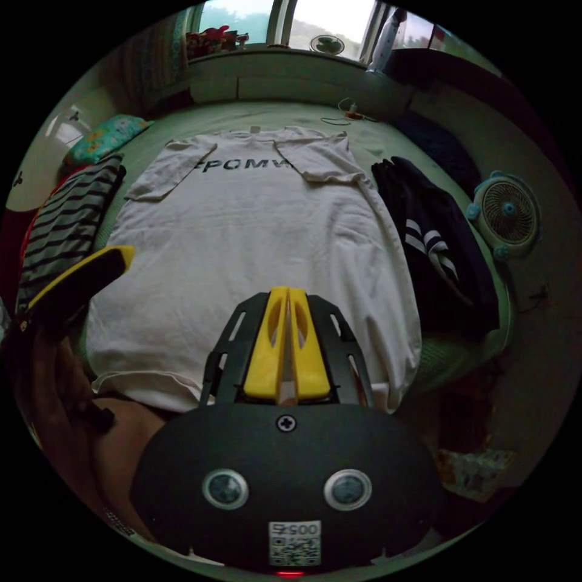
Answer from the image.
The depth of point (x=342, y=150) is 39.2 centimetres.
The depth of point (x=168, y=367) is 20.4 centimetres.
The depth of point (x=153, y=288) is 23.6 centimetres.
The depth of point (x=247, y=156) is 37.1 centimetres.
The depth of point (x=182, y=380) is 20.1 centimetres.
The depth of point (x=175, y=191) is 31.1 centimetres.
